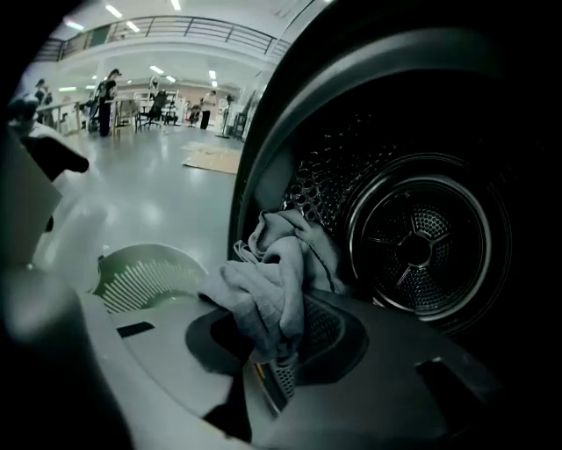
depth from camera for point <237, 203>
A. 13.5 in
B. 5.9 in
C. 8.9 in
C
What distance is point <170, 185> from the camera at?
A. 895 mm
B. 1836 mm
A
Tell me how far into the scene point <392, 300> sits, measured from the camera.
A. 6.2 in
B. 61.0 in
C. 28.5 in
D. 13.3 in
D
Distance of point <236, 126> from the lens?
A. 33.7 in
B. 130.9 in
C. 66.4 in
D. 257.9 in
B
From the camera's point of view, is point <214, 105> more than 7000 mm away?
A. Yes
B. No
B
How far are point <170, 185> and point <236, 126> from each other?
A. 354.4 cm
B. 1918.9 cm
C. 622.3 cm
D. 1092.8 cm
A
